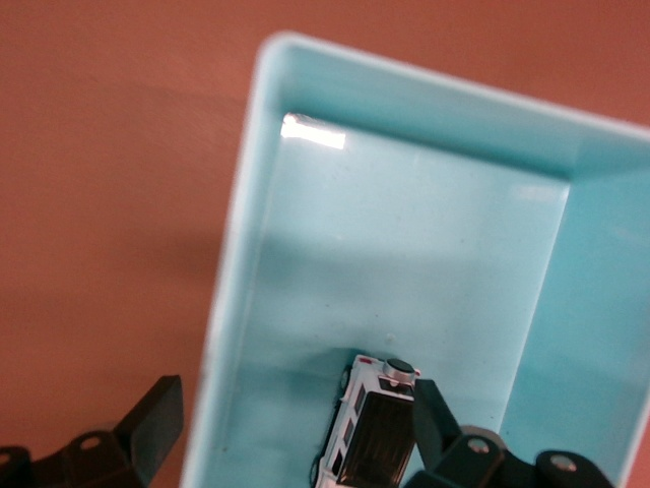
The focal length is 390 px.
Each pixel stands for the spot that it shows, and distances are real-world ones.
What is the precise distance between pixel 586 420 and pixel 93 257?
34.5 cm

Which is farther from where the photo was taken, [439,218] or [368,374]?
[439,218]

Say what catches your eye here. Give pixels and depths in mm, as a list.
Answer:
- toy jeep (368, 436): 254 mm

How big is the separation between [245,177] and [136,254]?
5.66 inches

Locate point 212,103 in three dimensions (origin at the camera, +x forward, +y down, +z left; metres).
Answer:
(0.266, -0.097, 0.078)

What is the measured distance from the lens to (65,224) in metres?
0.267

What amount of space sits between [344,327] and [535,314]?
0.499 feet

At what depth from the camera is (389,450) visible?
25.6 centimetres

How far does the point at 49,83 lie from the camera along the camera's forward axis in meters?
0.254

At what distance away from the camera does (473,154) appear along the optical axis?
11.00 inches

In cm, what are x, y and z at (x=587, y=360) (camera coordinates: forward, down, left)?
(25.5, 7.5, -17.0)

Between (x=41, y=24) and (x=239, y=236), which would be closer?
(x=239, y=236)

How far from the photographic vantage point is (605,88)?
0.955 feet

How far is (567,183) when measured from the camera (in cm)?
29.3

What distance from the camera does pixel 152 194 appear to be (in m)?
0.270

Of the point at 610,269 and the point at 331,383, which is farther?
the point at 331,383

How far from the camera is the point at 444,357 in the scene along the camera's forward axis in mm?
308

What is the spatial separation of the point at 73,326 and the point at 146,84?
0.176 meters
